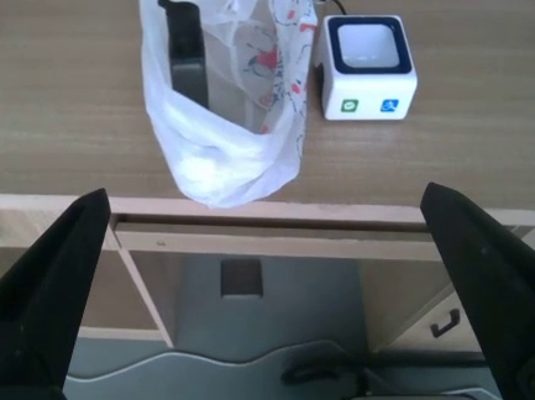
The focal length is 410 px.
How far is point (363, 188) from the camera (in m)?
0.42
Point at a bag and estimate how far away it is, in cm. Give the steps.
Location: (230, 143)
Edge pixels: (145, 97), (305, 97)
Size in the image = 305 − 145 = 160 px
Actual size ≈ 13.8 cm
Distance = focal length × actual size / size in the image = 410 × 13.8 / 160 = 35.4 cm
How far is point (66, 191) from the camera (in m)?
0.42
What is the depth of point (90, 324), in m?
0.95
